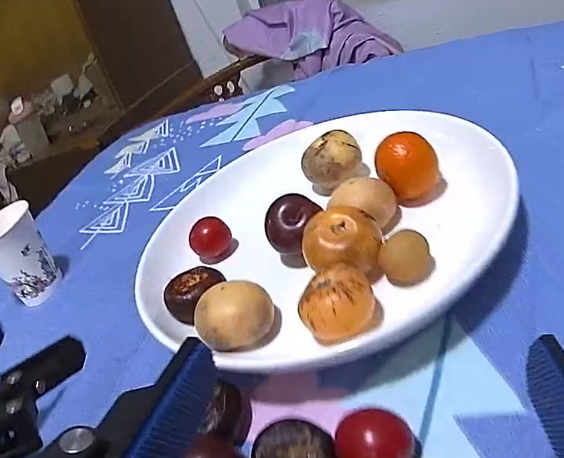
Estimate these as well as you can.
For the spot at pixel (89, 105) versus the spot at pixel (515, 58), the deeper object is the spot at pixel (89, 105).
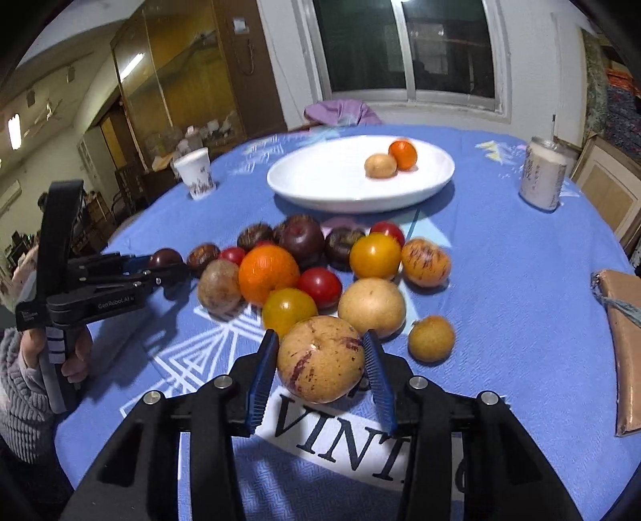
For the spot at pixel (256, 215) versus the spot at pixel (462, 252), the deeper object is the spot at pixel (256, 215).
